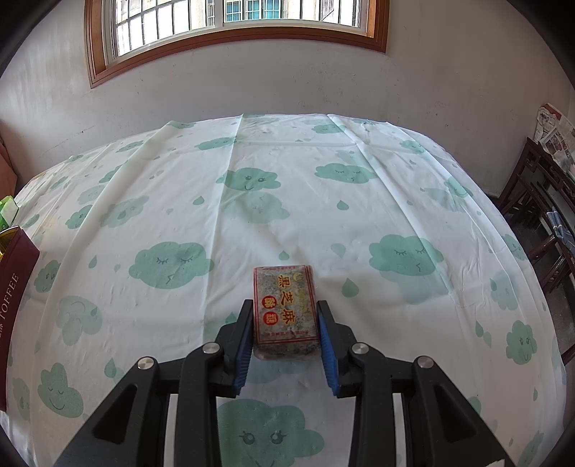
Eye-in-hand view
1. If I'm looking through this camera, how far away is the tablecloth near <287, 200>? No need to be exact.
20 cm
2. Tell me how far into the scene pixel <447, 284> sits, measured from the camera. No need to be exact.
14 cm
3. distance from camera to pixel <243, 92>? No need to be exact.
84 cm
